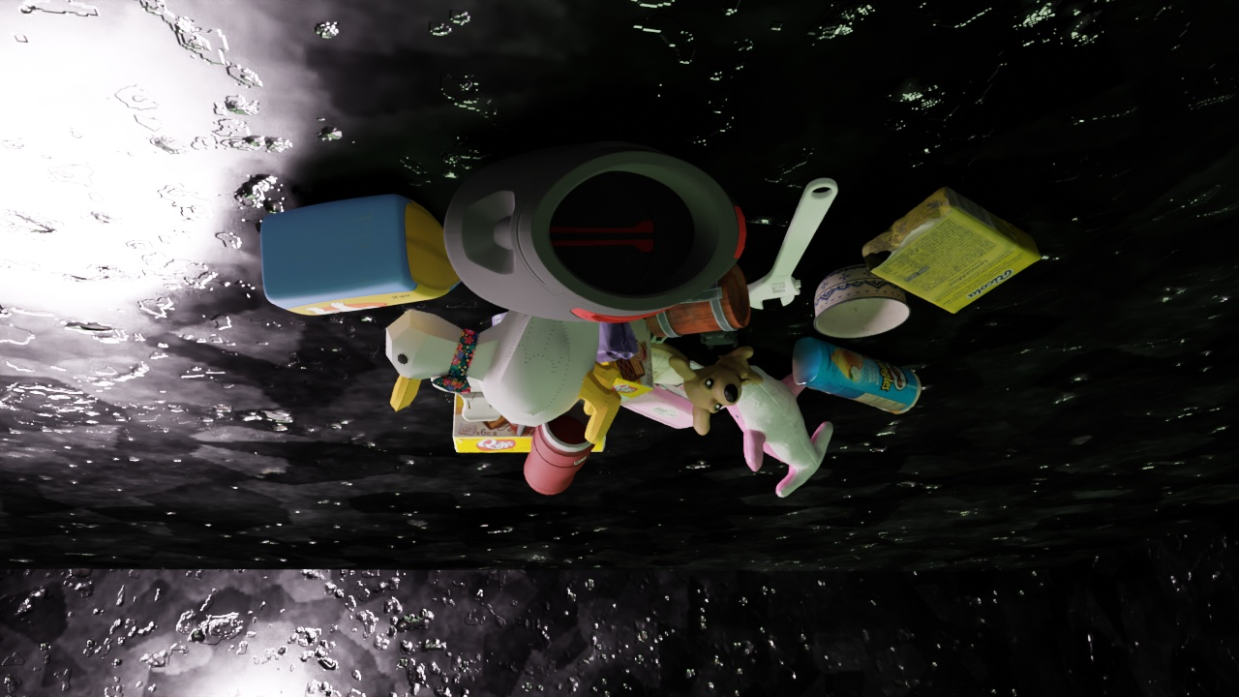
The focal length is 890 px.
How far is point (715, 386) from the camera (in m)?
1.216
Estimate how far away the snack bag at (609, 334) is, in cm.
113.6
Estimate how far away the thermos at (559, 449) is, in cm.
125.2
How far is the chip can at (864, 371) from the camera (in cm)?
133.1
